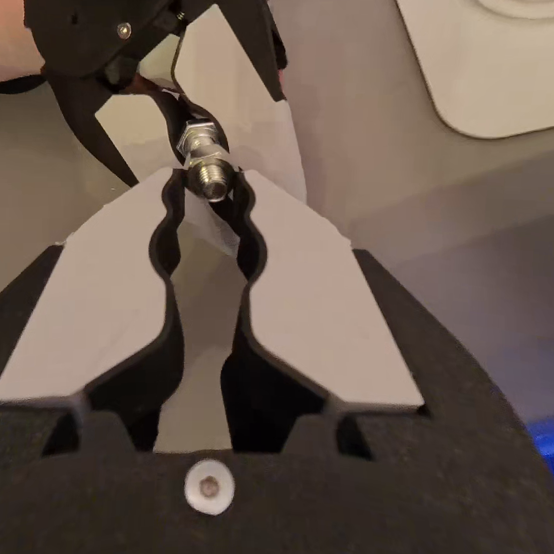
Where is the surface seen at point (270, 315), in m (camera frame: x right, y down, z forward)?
(-0.002, 0.007, 0.080)

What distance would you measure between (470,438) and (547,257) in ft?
0.695

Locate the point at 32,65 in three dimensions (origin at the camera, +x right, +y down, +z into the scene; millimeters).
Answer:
(-190, -163, 263)

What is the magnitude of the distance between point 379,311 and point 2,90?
1.367 ft

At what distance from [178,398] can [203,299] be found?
0.203ft

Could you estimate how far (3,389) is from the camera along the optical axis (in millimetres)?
60

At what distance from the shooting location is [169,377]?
0.074 m

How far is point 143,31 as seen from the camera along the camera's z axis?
130mm

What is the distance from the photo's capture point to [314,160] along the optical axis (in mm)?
274

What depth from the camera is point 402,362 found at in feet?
0.251

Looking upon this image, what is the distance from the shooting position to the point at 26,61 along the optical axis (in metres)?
0.257

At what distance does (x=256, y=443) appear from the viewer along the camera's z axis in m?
0.243

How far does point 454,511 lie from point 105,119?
155mm

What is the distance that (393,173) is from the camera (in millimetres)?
264

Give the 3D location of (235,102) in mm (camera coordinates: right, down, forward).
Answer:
(-15, -62, 134)

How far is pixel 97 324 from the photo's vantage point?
0.072m
